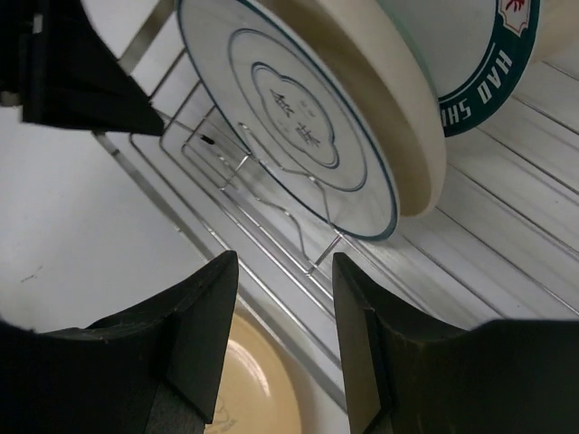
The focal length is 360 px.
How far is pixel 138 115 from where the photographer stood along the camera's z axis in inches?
9.42

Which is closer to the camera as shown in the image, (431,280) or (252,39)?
(252,39)

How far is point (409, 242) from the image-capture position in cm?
27.6

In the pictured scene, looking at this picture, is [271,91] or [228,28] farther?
[271,91]

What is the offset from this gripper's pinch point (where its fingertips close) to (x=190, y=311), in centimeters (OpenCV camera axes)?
(-2.0, 0.5, -6.2)

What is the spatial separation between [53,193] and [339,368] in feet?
1.28

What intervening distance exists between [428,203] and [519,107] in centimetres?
15.7

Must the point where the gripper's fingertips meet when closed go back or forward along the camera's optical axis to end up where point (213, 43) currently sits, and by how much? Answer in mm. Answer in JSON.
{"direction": "forward", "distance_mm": 61}

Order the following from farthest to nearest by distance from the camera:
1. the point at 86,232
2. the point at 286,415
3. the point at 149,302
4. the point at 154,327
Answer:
the point at 86,232 > the point at 286,415 > the point at 149,302 > the point at 154,327

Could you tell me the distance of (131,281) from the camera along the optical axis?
36.9 centimetres

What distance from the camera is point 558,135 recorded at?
0.815ft

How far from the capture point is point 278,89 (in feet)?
0.66

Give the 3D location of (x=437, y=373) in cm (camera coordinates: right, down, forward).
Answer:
(1.8, 2.1, 4.5)

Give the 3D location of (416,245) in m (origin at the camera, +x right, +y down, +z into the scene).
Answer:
(0.092, 0.024, 0.274)

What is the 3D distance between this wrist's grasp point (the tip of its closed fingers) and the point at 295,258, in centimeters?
16.0

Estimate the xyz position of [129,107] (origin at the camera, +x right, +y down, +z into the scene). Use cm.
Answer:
(-11.1, -7.1, 23.3)

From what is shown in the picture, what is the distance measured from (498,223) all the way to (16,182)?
55.0cm

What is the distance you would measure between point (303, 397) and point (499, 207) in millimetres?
214

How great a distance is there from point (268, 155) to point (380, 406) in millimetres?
246

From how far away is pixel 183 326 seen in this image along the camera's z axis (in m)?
0.08

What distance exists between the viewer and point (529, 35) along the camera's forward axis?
0.16 m

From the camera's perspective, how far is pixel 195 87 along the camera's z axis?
0.37 metres

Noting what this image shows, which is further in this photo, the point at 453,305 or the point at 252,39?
the point at 453,305

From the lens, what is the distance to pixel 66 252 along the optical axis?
408 mm

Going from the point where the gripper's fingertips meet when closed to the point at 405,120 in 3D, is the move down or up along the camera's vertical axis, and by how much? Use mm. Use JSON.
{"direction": "up", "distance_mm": 53}

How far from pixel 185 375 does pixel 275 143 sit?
20.7 centimetres

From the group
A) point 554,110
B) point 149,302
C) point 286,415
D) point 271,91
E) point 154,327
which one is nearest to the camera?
point 154,327
